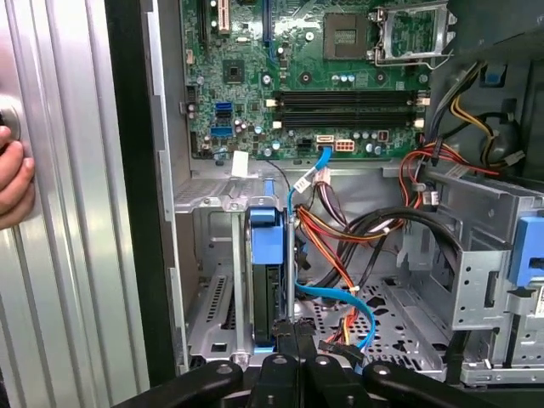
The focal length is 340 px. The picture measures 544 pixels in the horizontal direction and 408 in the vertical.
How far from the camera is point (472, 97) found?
351mm

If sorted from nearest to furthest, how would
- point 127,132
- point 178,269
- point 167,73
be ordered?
point 127,132 → point 178,269 → point 167,73

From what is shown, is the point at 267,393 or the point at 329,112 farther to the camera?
the point at 329,112

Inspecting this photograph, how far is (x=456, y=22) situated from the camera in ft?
0.974

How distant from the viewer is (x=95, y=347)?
432 mm

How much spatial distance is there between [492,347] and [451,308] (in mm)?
47

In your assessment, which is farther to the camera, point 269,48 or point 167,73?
point 269,48

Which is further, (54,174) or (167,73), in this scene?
(54,174)

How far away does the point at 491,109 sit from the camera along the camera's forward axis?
35.4cm

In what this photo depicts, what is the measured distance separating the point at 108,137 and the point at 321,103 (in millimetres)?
234

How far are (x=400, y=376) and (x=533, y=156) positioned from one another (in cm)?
34.1

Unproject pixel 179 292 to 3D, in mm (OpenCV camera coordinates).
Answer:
(-62, 57, 226)

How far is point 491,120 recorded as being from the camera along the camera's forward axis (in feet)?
1.168

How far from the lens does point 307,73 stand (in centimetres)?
33.3

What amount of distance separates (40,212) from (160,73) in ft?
0.966

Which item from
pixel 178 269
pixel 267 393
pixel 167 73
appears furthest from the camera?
pixel 167 73

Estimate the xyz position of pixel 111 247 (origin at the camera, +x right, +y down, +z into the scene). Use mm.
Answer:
(-191, 47, 399)

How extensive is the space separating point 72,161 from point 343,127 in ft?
0.985

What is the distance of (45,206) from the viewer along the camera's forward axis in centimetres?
38.5

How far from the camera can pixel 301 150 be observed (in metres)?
0.350

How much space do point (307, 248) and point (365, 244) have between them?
68 mm

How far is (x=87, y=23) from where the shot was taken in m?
0.340

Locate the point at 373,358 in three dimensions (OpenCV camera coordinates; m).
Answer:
(0.083, 0.122, 0.272)
